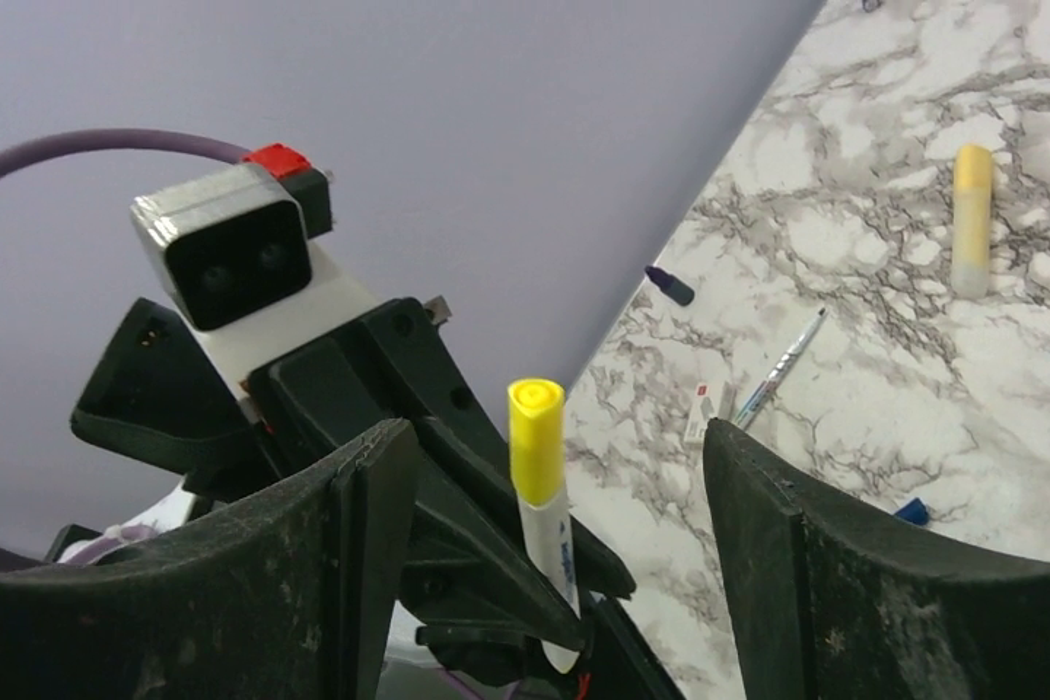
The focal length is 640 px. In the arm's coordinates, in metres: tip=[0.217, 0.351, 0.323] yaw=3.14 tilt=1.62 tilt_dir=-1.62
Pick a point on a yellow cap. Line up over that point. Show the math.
Yellow cap: at (537, 394)
Going straight down, the gripper lands at: (1037, 695)
Gap right in the picture ≈ 0.009 m, after correcting for the viewing angle (in raw pixels, the point is left of the landing spot)
Gap up in the picture ≈ -0.001 m
Picture right, in the arm's axes = (cos(yaw), sin(yaw)) = (cos(3.14), sin(3.14)) = (-1.000, 0.002)
Picture up, in the arm's axes = (-sin(yaw), cos(yaw)) = (-0.002, -1.000)
Move = gap right × picture right + gap up × picture up = 0.009 × (-1.000, 0.002) + (-0.001) × (-0.002, -1.000) = (-0.009, 0.001) m
New position = tip + move = (0.217, 0.351) + (-0.009, 0.001) = (0.208, 0.352) m
Length of the move = √((-0.009)² + 0.001²) = 0.009 m
Lined up before the move (within 0.02 m)? 0.009 < 0.02, so yes
